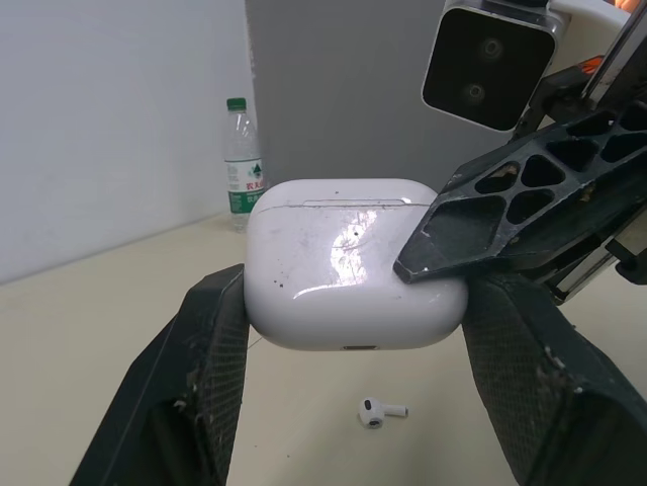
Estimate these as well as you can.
<question>Range to the case seen at (354,263), in m? Number only. Answer 'N/A' if you can't see it.</question>
<answer>0.089</answer>
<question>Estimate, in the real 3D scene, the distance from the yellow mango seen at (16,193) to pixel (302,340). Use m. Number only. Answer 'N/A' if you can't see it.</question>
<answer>N/A</answer>
